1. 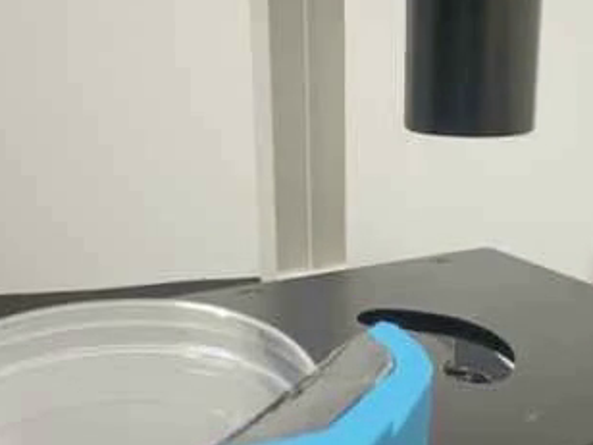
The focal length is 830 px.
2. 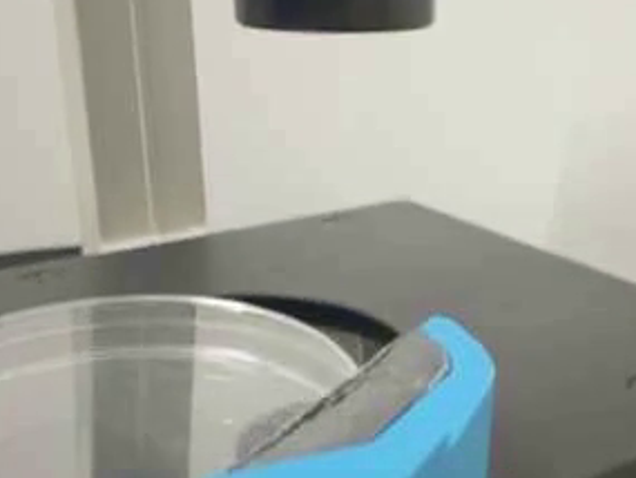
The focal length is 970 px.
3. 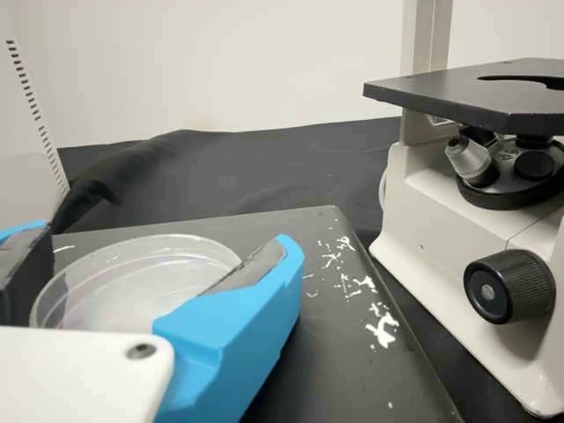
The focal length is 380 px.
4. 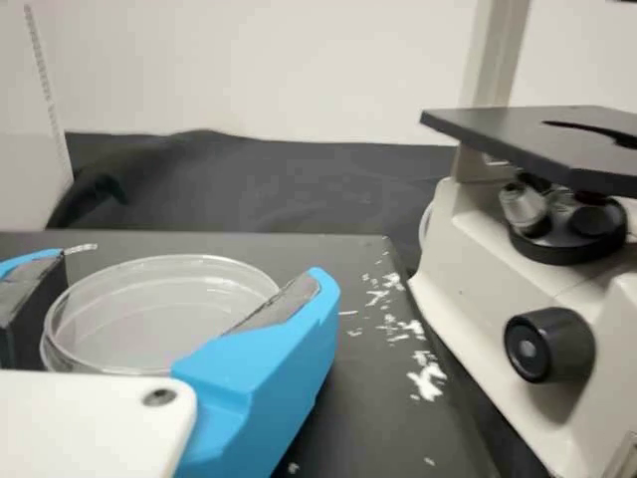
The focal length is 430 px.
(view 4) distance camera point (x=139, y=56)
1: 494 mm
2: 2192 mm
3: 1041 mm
3

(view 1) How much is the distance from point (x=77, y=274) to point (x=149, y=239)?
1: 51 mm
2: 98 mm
2

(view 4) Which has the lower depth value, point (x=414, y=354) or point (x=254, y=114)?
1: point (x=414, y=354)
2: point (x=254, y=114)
1

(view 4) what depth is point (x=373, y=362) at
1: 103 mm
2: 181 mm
2

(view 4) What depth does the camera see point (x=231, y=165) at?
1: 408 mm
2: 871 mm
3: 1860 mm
2

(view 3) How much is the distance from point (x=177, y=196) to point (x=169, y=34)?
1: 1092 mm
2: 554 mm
2

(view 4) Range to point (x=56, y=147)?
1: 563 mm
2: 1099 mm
1

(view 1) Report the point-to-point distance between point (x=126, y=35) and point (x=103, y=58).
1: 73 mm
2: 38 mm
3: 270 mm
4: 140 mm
2

